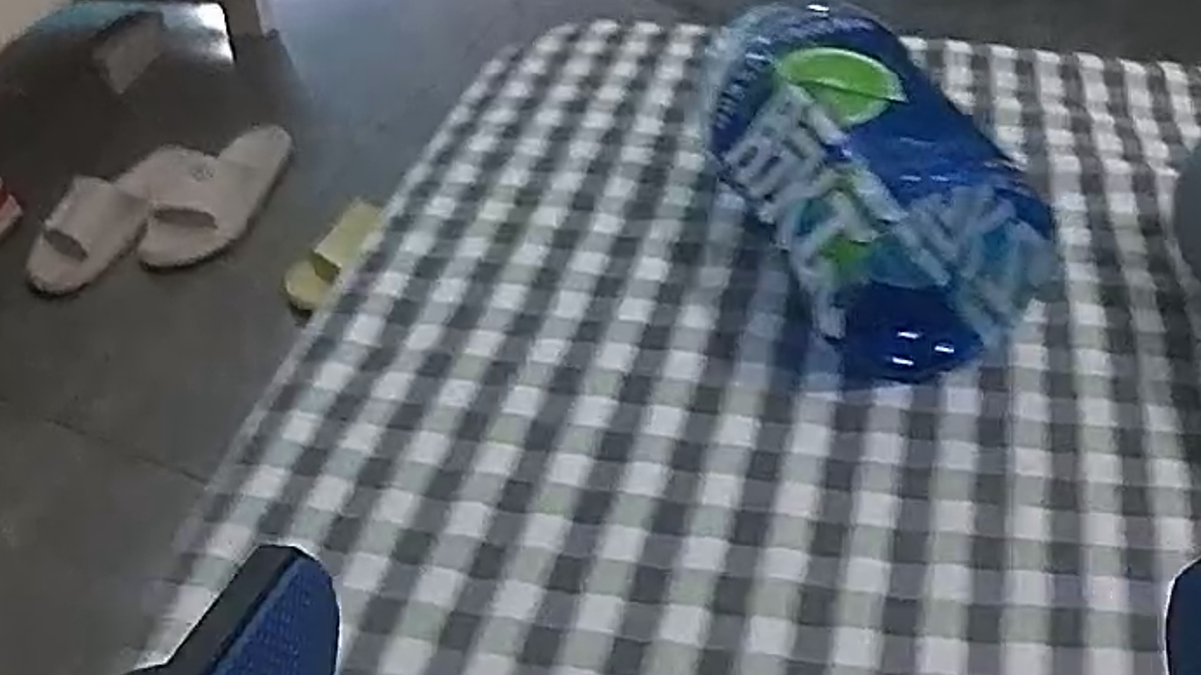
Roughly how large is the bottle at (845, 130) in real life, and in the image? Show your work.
Actual span ≈ 12.1 cm
Edge pixels: (767, 6), (985, 352)
Apparent span = √((985 - 767)² + (352 - 6)²) = 409 px
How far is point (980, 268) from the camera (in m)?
0.275
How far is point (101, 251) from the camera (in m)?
1.126
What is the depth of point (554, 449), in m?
0.268
